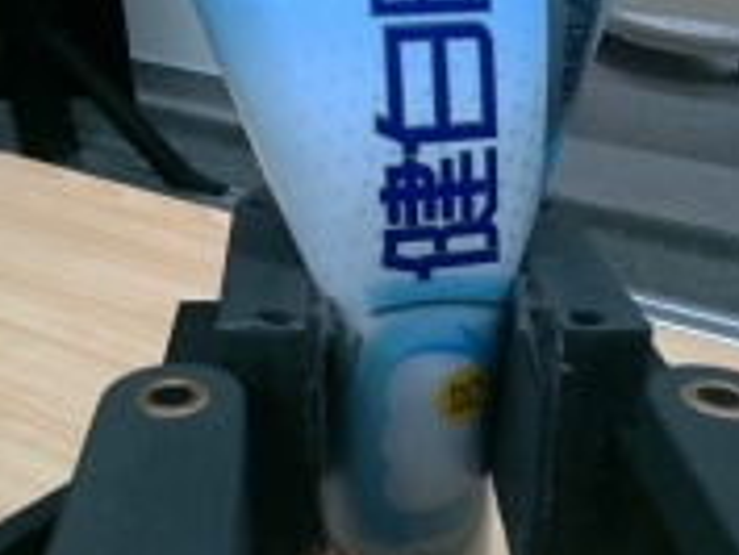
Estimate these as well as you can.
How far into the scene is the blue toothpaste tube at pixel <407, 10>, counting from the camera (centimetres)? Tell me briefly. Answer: 7.6 centimeters or so.
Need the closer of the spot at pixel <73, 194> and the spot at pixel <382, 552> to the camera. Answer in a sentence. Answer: The spot at pixel <382, 552> is closest.
